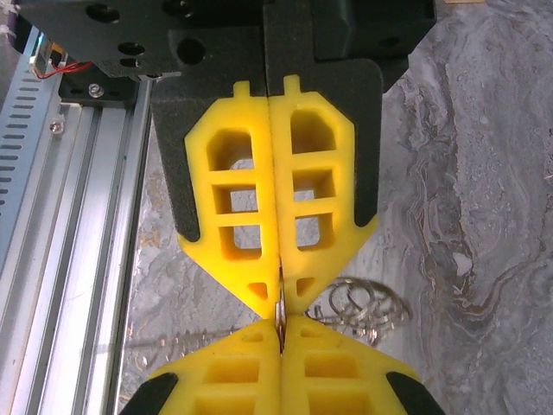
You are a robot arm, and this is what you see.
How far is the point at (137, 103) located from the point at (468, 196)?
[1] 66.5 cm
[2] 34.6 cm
[2] 34.6 cm
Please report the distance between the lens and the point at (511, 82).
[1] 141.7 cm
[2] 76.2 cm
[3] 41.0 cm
[3] 41.0 cm
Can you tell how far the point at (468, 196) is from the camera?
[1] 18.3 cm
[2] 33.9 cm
[2] 33.9 cm
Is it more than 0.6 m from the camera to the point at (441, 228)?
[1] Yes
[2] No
[2] No
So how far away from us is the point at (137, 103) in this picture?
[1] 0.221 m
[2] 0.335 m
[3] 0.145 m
[2] 0.335 m
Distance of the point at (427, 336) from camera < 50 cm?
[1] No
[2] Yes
[2] Yes
